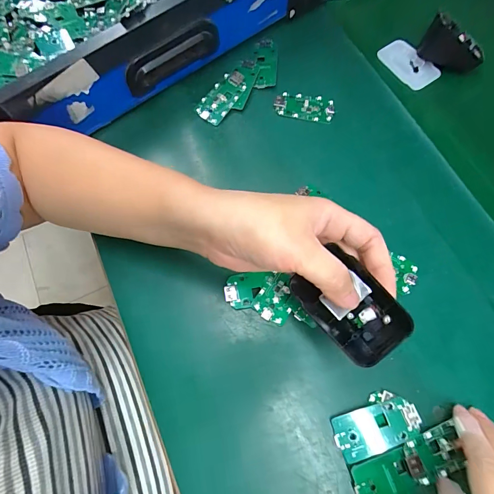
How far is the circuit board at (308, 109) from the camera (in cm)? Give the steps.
Opposite edges: (273, 104), (334, 111)
Real size: about 6.6 cm
Size in the image = sqrt((334 - 273)^2 + (111 - 104)^2) = 61 px
Focal length: about 320 px
Distance from the camera = focal length * real size / size in the image = 320 * 6.6 / 61 = 34.6 cm
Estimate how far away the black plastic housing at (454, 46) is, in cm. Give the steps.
Opposite edges: (427, 29), (482, 63)
Real size: about 7.2 cm
Size in the image = sqrt((482 - 427)^2 + (63 - 29)^2) = 65 px
Distance from the camera = focal length * real size / size in the image = 320 * 7.2 / 65 = 35.4 cm
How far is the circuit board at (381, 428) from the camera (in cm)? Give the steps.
Opposite edges: (336, 445), (414, 405)
Real size: about 6.7 cm
Size in the image = sqrt((414 - 336)^2 + (445 - 405)^2) = 88 px
Distance from the camera = focal length * real size / size in the image = 320 * 6.7 / 88 = 24.4 cm
